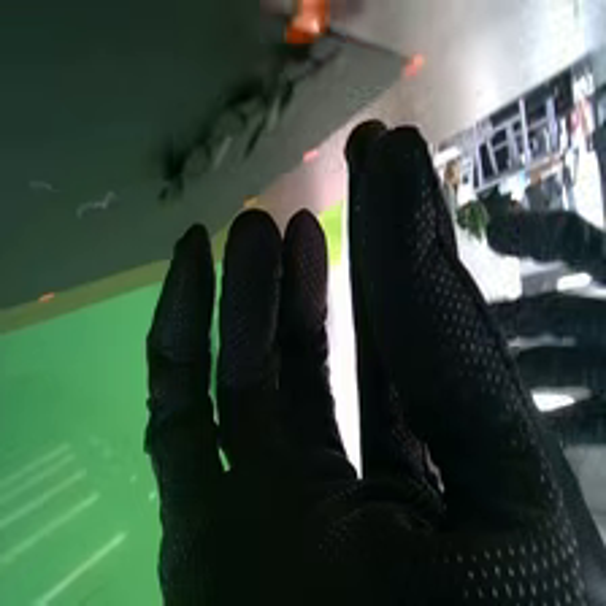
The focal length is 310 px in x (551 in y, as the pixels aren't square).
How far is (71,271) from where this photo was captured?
261 mm

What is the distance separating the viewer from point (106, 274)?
317 mm
